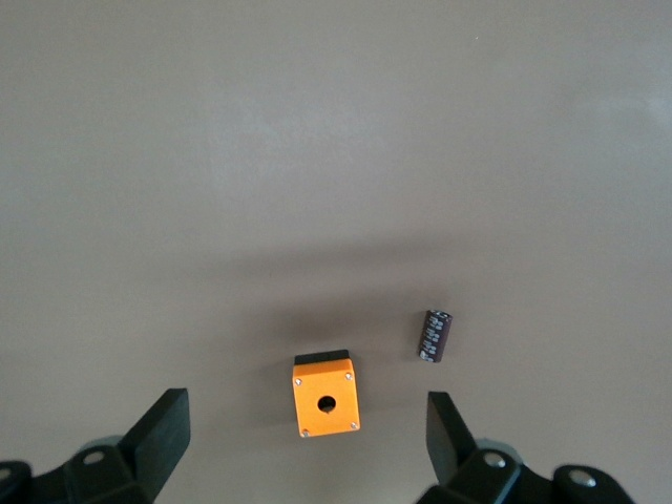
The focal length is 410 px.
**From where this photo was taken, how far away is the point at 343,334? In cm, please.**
53.0

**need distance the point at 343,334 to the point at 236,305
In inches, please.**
5.6

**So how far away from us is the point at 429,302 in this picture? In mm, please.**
531

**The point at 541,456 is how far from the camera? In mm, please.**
584

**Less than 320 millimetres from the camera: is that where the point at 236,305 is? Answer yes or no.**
No.

